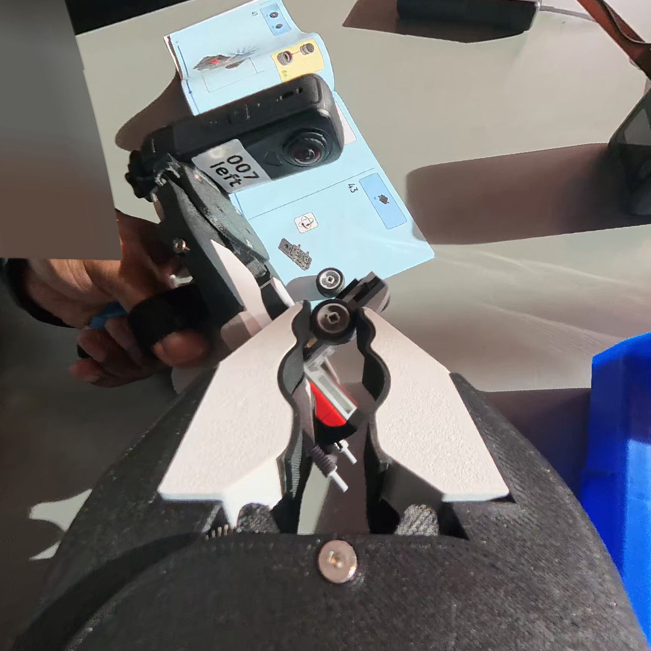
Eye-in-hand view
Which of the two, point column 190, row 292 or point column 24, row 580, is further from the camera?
point column 24, row 580
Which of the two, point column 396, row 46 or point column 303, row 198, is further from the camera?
point column 396, row 46
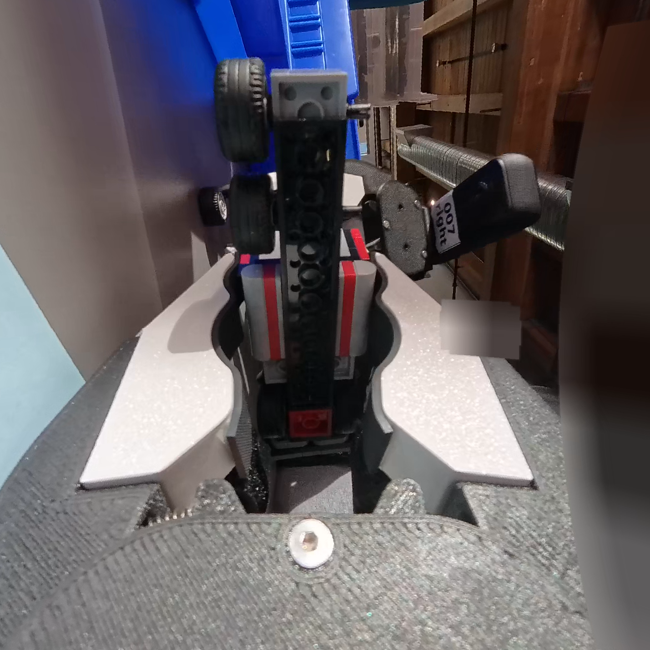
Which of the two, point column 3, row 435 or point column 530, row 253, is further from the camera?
point column 530, row 253
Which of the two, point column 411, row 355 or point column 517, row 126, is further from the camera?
point column 517, row 126
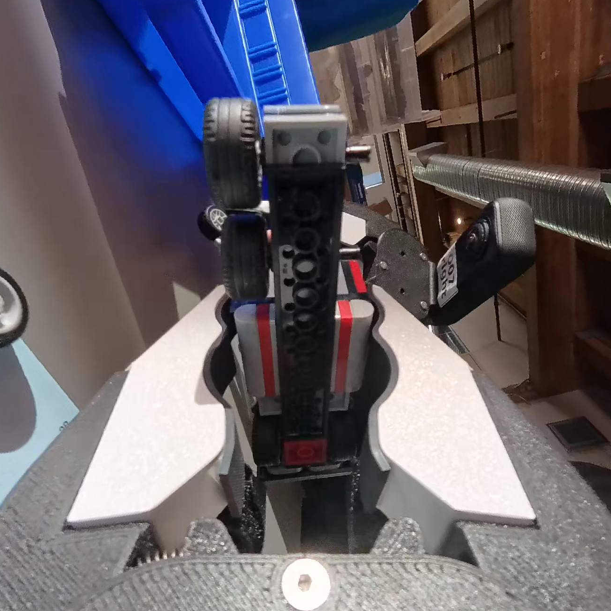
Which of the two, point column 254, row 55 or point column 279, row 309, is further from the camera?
point column 254, row 55
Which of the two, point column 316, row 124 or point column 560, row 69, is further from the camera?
point column 560, row 69
